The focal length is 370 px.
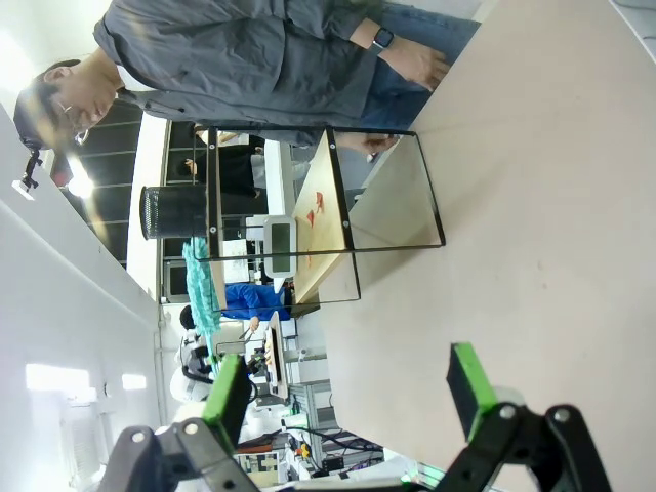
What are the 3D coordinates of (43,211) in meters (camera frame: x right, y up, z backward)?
(-2.270, 0.329, -2.288)

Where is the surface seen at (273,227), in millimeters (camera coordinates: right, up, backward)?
(-116, 54, -758)

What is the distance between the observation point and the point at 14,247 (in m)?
1.867

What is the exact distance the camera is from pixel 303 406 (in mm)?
2281

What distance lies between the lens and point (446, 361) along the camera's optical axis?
0.541m

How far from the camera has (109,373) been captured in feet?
10.559

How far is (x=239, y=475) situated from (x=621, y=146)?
1.166 ft

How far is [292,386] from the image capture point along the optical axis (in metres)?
2.525

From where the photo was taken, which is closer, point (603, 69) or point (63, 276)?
point (603, 69)

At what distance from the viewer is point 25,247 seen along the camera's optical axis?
2011 mm

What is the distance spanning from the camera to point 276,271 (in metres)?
0.810

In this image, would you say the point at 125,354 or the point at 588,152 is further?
the point at 125,354

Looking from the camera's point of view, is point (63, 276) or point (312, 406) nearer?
point (312, 406)

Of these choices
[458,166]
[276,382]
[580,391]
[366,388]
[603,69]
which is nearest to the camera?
[603,69]

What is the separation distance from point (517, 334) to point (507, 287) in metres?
0.059

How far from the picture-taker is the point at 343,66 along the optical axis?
62.2cm

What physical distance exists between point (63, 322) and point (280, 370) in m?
1.960

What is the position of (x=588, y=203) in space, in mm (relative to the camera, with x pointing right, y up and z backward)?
(246, 47, -285)

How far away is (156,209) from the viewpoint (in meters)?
0.519

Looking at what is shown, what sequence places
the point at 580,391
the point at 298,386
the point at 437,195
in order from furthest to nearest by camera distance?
the point at 298,386, the point at 437,195, the point at 580,391

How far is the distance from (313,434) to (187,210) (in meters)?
2.017

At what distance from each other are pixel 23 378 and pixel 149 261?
2738 mm

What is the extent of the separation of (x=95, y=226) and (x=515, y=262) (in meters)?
4.939
